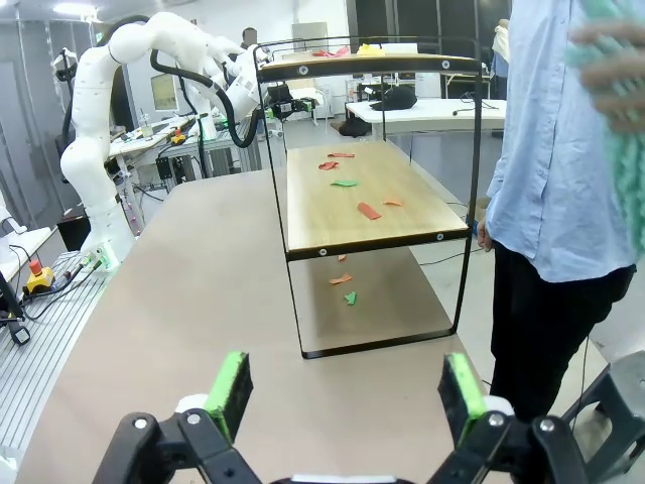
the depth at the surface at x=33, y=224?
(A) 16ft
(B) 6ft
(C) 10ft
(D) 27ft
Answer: C
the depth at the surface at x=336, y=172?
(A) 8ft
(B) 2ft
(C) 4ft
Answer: B
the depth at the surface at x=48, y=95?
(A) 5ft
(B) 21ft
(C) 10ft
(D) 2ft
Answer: C
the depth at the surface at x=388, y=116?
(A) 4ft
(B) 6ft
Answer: B
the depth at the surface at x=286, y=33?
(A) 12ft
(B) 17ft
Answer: B
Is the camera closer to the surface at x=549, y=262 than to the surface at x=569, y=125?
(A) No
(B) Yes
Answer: A
